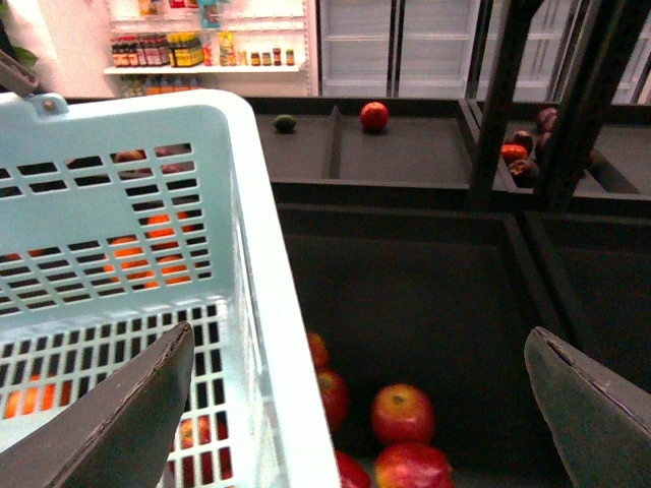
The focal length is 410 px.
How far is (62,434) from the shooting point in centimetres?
6.4

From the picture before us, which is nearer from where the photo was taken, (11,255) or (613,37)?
(11,255)

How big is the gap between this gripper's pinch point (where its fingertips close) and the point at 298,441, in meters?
0.054

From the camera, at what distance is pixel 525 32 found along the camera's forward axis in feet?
2.298

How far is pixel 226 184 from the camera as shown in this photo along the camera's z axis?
296 mm

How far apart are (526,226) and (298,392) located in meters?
0.802

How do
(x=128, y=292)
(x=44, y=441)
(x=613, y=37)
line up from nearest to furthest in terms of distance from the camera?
(x=44, y=441)
(x=128, y=292)
(x=613, y=37)

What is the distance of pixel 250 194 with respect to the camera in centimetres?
21.1

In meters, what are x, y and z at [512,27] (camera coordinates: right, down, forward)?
(0.321, -0.381, 0.691)

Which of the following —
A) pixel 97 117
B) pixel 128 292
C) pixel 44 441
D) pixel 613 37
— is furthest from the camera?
pixel 613 37

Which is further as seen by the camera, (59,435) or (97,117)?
(97,117)

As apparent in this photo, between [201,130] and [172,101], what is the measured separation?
0.082 ft

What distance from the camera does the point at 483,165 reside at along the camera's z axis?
839 millimetres

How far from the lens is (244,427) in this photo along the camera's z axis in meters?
0.310

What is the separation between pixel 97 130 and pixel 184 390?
226 mm

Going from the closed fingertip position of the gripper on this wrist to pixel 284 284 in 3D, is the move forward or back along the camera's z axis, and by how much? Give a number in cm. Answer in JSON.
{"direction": "forward", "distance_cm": 7.8}

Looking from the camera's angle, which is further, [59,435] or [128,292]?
[128,292]

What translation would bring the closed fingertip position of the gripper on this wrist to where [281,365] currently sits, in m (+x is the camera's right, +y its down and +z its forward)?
(-0.025, 0.021, 0.052)

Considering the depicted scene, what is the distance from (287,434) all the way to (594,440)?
0.089 meters

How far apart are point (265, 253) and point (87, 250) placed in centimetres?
19.8

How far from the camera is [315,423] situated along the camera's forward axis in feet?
0.449

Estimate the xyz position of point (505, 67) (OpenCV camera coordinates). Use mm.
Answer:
(323, -328, 724)

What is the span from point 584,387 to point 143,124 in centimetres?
27.0

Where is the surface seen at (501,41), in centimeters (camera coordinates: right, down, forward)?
(31.0, -36.6, 70.7)

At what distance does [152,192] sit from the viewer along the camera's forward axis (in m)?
0.321

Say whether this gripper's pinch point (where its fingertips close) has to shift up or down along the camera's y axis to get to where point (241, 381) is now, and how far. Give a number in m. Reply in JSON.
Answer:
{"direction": "down", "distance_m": 0.083}

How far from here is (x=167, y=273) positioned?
1.139 ft
